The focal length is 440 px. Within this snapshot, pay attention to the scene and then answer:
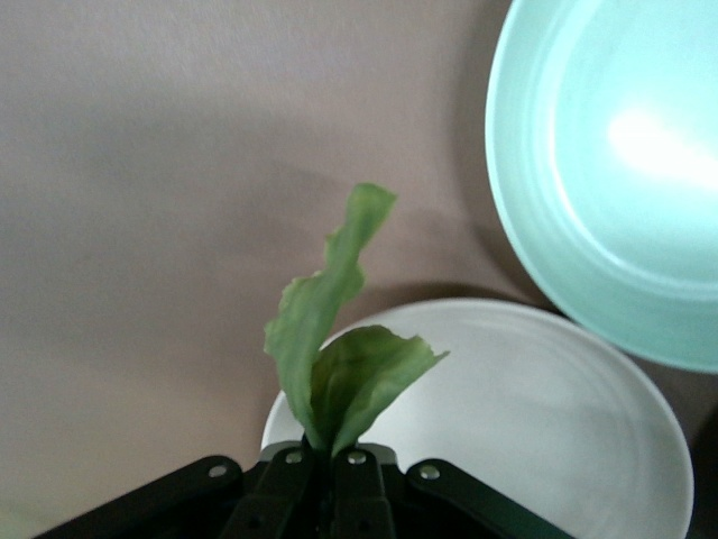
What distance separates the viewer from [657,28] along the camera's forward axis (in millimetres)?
159

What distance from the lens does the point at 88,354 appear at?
0.244 m

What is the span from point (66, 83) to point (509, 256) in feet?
0.730

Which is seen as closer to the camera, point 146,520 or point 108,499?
point 146,520

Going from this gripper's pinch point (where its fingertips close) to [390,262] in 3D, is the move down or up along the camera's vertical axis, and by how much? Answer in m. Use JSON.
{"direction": "up", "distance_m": 0.068}

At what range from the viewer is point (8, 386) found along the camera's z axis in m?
0.259

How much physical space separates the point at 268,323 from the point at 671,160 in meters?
0.167

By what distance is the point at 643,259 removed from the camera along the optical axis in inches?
7.08

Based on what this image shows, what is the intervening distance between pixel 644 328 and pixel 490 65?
0.125 metres

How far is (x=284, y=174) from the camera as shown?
20.1cm

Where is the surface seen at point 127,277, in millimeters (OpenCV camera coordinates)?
(-124, 2, 227)

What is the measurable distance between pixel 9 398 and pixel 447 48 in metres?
0.311

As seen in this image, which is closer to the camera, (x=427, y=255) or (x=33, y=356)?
(x=427, y=255)

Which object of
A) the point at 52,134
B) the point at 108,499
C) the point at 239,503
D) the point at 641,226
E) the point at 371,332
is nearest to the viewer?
the point at 239,503

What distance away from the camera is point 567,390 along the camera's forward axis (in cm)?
19.8

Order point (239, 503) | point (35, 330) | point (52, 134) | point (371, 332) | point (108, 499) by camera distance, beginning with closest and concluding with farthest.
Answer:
point (239, 503) < point (371, 332) < point (52, 134) < point (35, 330) < point (108, 499)

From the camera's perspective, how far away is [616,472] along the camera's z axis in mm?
203

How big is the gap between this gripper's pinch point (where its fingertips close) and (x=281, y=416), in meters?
0.052

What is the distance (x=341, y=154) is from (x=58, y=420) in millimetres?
234

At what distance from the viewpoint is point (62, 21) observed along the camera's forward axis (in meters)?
0.197

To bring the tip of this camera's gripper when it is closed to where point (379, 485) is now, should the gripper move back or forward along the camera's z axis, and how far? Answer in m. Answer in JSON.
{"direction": "back", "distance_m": 0.060}

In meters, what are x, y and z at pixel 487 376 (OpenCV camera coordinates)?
(0.058, 0.048, 0.203)

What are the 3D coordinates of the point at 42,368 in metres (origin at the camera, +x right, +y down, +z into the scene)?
(-0.187, 0.055, 0.252)

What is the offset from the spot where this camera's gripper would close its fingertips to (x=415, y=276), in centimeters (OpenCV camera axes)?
(3.5, -6.1, 4.1)

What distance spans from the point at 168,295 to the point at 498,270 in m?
0.166

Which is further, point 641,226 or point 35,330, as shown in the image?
point 35,330

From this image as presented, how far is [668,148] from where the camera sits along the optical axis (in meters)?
0.169
